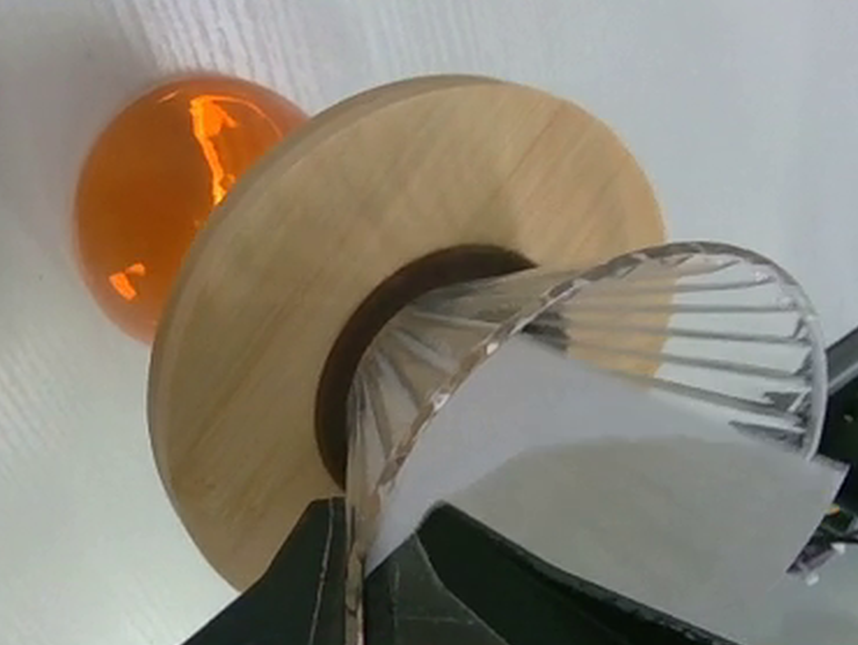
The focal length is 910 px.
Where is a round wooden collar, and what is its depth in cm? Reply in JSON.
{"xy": [418, 170], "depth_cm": 15.7}
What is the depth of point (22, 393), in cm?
28.9
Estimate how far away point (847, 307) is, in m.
0.521
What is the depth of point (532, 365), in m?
0.163
